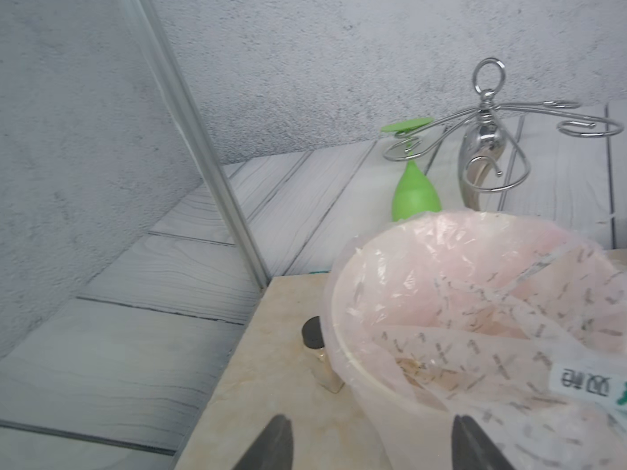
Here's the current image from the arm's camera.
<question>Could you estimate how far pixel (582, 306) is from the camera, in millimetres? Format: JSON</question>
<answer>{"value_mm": 156}</answer>
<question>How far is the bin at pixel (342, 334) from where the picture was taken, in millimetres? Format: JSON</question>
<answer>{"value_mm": 189}</answer>
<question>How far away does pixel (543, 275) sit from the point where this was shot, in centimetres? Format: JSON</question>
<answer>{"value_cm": 18.9}</answer>
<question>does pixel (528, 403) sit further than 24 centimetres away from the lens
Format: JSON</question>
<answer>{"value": false}</answer>
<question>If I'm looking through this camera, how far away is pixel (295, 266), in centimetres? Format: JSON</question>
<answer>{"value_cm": 67.6}</answer>
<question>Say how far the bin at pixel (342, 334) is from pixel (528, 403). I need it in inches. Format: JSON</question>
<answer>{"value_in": 4.2}</answer>
